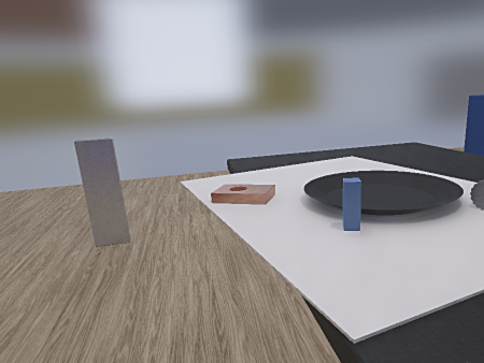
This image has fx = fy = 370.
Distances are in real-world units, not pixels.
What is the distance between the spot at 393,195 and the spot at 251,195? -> 8.0 in
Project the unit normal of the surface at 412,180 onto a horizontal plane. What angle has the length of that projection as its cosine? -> 63°
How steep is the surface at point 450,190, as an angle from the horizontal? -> 29°
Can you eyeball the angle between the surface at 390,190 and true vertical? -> 90°
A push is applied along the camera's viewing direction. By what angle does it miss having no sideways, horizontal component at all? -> 77°
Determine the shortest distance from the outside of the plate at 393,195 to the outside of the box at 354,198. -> 0.4 in
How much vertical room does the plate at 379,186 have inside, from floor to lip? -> 0.6 in
